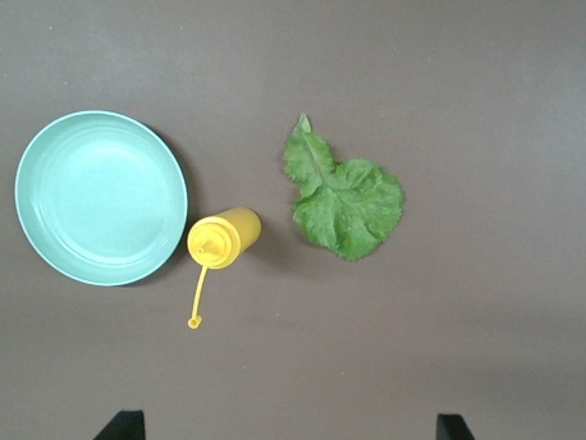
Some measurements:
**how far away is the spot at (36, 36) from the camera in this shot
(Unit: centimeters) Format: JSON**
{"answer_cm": 58.8}

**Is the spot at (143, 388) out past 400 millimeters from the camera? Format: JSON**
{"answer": true}

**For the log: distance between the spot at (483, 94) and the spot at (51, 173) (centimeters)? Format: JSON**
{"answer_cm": 49.9}

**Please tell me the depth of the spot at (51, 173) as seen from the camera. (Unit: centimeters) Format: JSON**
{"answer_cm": 59.5}

